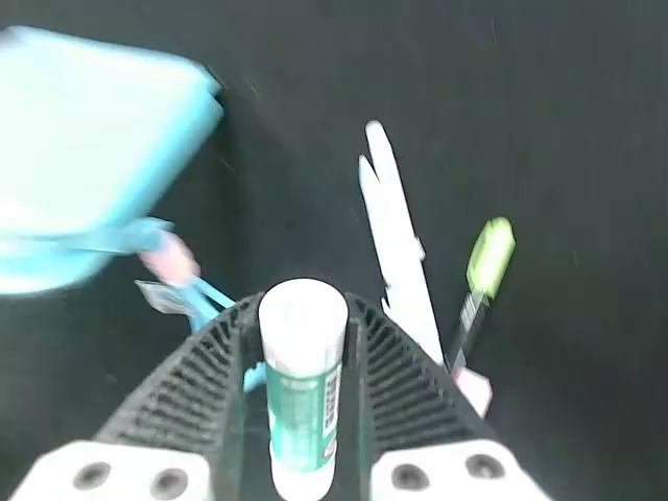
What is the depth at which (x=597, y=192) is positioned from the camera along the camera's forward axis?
303 mm

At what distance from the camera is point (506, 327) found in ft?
0.92

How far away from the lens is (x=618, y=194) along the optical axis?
0.992ft

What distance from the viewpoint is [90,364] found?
0.902 feet

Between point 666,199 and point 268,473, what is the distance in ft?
0.97

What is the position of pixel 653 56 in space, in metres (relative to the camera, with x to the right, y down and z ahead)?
(0.227, -0.132, 0.328)

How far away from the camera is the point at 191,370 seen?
4.01 inches

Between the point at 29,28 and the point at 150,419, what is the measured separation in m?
0.36

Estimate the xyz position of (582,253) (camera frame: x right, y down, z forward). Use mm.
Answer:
(157, 4, 293)

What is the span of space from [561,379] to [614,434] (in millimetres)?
40

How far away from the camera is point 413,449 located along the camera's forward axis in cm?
8.1

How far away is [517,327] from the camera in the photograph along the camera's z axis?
281mm

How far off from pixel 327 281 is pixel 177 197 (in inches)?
4.34

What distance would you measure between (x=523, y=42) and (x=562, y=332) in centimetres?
20.0

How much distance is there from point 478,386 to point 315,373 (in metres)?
0.18

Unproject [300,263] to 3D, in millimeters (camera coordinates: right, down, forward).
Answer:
(-17, 11, 292)

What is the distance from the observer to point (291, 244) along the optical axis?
29.5cm

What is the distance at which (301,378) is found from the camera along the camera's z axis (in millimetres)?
121
